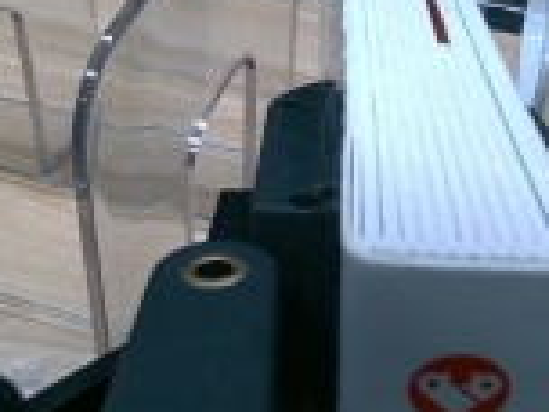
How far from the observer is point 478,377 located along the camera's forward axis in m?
0.07

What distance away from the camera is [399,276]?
6.4cm

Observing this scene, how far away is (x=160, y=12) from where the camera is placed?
156mm

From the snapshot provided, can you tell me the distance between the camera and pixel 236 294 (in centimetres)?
7.1

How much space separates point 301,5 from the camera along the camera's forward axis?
0.851 feet

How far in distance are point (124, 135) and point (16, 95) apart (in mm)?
207

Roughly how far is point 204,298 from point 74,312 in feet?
0.63

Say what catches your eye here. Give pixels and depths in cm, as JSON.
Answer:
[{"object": "white book", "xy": [435, 128], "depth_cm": 7.8}]

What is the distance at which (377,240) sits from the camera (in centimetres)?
6.5

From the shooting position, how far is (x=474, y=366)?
68mm

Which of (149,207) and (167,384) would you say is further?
(149,207)

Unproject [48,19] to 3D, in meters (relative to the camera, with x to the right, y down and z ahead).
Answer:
(-0.078, -0.065, 0.273)

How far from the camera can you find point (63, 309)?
0.26 m

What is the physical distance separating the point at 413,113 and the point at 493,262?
22 millimetres

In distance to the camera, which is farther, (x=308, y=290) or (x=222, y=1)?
(x=222, y=1)

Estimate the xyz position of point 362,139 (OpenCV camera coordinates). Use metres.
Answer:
(0.009, -0.007, 0.076)
